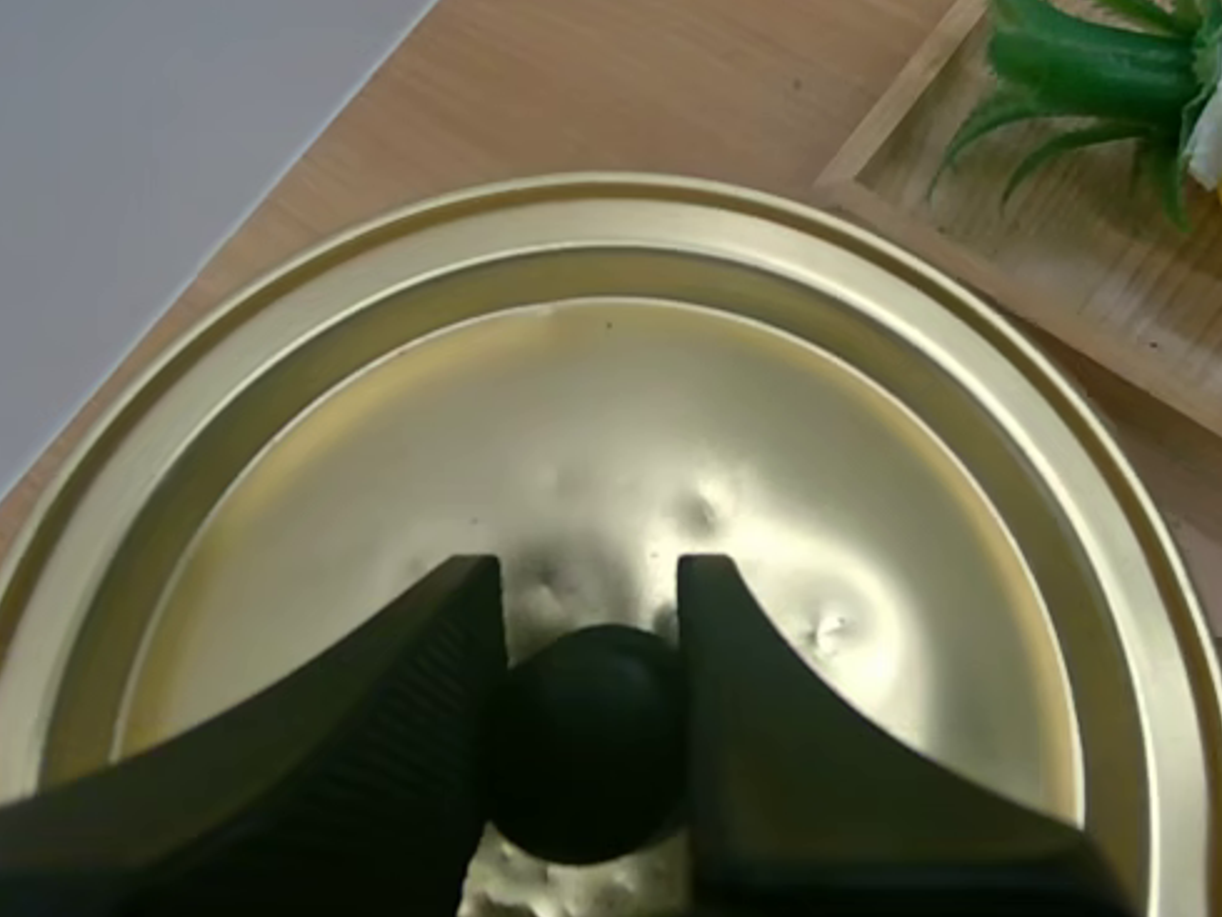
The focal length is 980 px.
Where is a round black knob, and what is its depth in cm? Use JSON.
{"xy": [591, 743], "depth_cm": 11.4}
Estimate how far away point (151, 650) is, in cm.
13.9
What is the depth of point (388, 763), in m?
0.085
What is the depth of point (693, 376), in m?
0.149
